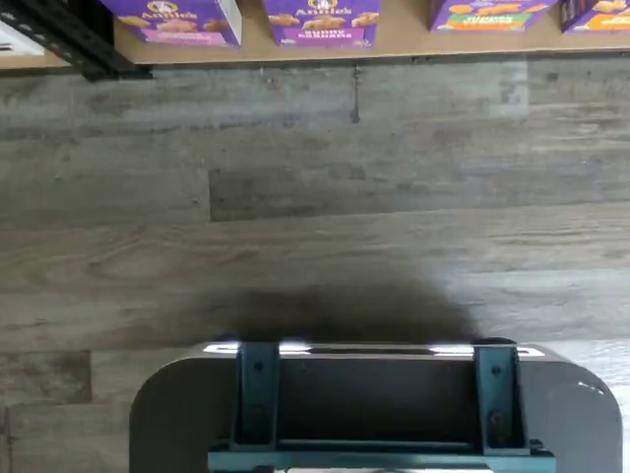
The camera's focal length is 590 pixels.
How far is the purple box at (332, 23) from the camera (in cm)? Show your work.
Physical size ≈ 13.5 cm
Opposite edges: (270, 23), (376, 23)
Size in the image = 376 - 270 = 106 px
Distance = focal length × physical size / size in the image = 590 × 13.5 / 106 = 75.1 cm
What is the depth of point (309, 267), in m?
0.94
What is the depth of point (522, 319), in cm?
93.1
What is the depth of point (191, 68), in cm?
93.8
